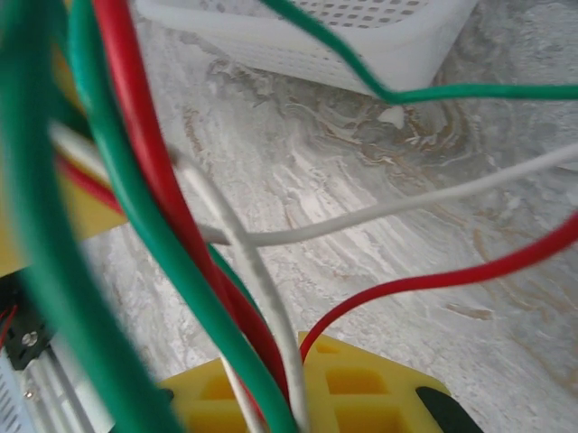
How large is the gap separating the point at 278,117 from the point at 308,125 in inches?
1.32

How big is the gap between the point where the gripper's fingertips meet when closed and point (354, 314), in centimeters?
14.5

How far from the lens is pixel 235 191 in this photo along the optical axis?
310mm

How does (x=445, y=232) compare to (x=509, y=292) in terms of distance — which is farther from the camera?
(x=445, y=232)

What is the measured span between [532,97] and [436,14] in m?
0.119

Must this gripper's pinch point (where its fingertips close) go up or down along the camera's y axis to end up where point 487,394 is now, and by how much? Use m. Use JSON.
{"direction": "down", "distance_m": 0.059}

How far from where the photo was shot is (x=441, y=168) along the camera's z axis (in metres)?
0.238

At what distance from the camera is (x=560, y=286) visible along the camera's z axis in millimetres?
188

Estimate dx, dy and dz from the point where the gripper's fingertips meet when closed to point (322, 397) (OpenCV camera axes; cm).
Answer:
(0.5, -0.4, -3.3)

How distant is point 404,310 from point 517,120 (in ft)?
0.471

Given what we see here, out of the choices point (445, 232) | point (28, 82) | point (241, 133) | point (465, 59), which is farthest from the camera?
point (241, 133)

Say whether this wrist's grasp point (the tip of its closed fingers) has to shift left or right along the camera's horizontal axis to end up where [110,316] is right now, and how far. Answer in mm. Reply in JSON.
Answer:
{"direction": "left", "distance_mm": 20}

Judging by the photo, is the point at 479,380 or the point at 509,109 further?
the point at 509,109

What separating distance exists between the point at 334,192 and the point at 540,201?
5.10 inches

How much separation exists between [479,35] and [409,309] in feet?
0.681

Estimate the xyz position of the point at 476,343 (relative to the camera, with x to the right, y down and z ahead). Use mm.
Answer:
(104, 71, 195)

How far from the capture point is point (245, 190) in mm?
305

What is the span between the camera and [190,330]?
28.1 centimetres

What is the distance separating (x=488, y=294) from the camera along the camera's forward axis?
0.201 m

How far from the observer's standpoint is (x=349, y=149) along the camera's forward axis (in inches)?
10.79

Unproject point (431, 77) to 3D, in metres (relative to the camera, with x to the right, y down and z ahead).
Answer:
(0.099, -0.099, 0.247)

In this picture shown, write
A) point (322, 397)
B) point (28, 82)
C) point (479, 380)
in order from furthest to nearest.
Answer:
point (479, 380), point (322, 397), point (28, 82)

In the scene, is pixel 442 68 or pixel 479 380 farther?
pixel 442 68

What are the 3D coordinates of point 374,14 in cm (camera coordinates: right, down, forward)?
(7.2, -17.4, 30.1)

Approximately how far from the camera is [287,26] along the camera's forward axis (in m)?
0.194

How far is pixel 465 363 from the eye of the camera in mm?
194

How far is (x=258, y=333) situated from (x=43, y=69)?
4.4cm
